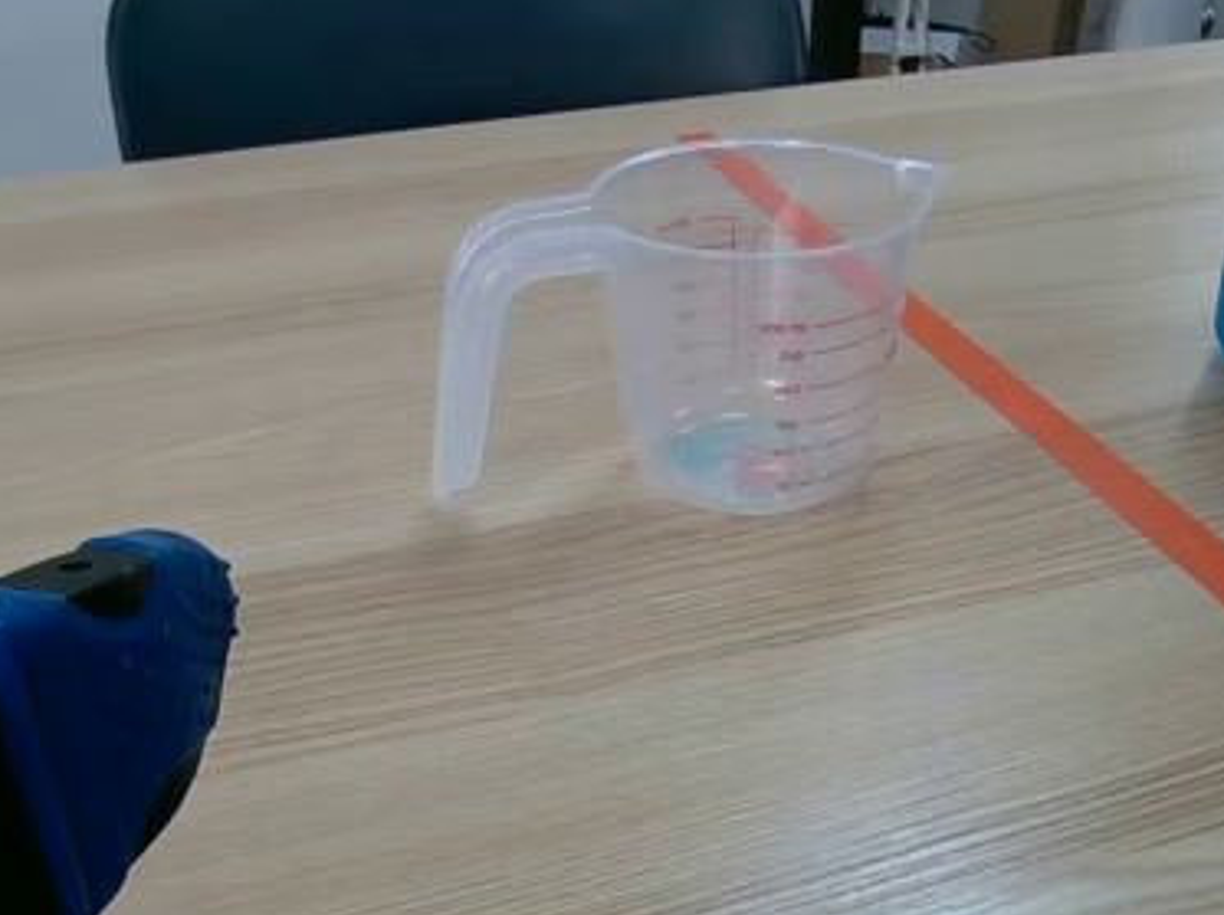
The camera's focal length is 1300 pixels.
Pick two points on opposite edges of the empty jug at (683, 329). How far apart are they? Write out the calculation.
Real span ≈ 10.5 cm
Edges: (672, 492), (696, 142)
Apparent span = √((696 - 672)² + (492 - 142)²) = 351 px
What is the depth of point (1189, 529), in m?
0.371
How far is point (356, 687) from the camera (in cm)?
31.7
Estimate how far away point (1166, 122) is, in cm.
68.1
